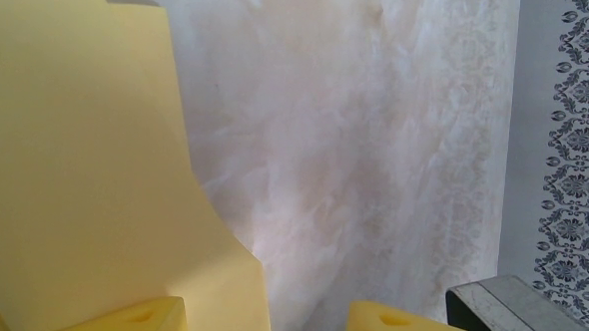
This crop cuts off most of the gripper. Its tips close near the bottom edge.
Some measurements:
What horizontal-and-vertical displacement aligns the gripper with the paper near (60,162) (millimetres)?
40 mm to the left and 41 mm up
Check the distance from my fingertips to the metal rail near (514,306). [millimetres]
77 mm
Find the distance between the paper near (60,162) and the camera. [millimetres]
76 mm
